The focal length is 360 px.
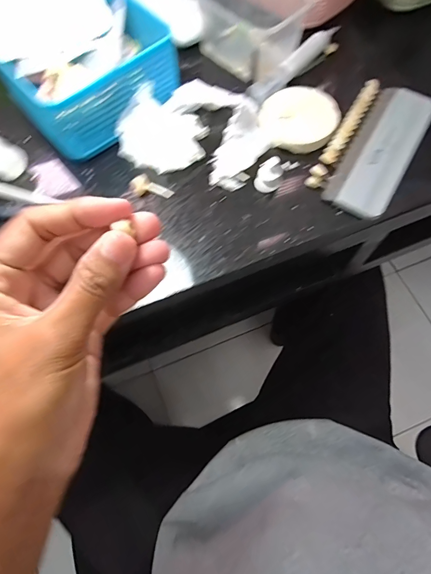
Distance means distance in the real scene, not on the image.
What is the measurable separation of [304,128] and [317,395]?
0.377 metres

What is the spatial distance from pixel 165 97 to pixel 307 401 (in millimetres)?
444

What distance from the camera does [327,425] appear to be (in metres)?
0.457

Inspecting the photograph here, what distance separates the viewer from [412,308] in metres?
1.069

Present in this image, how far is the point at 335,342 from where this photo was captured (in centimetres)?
53.4

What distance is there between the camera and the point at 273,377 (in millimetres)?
562

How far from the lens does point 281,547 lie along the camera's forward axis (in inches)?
10.05

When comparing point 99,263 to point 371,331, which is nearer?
point 99,263

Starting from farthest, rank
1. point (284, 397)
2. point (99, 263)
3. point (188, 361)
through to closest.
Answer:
point (188, 361) → point (284, 397) → point (99, 263)

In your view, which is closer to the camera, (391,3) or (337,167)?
(337,167)

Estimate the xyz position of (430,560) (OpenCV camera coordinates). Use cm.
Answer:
(12.2, 15.6, 20.2)

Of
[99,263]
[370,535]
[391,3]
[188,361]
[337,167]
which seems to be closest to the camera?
[99,263]

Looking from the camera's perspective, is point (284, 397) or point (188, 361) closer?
point (284, 397)

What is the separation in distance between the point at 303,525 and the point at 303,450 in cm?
17.6

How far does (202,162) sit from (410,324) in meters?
0.971

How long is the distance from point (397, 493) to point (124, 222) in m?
0.375

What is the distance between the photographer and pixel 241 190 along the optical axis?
31.1 cm

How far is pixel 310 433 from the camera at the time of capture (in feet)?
1.502

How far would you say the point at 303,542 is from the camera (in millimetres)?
255

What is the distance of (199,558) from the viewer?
1.033 feet

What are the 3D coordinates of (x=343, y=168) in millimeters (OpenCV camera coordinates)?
(111, -103, 312)

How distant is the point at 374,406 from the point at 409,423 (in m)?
0.627

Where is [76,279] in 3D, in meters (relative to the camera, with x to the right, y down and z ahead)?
(-0.061, -0.003, 0.155)
